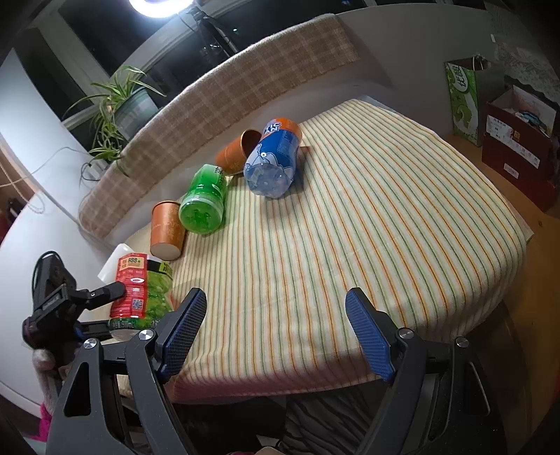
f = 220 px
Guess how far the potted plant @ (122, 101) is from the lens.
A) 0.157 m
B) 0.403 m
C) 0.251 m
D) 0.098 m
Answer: B
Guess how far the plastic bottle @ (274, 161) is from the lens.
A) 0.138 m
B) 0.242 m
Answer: B
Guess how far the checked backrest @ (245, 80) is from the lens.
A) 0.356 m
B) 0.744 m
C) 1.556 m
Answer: A
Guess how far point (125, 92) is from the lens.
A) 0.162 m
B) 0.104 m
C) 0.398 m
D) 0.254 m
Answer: C
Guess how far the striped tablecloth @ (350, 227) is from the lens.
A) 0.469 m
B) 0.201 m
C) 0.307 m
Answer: B
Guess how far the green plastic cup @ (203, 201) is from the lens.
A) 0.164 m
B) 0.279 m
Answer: B
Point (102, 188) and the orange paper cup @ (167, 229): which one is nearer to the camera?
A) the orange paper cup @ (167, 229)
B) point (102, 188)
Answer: A
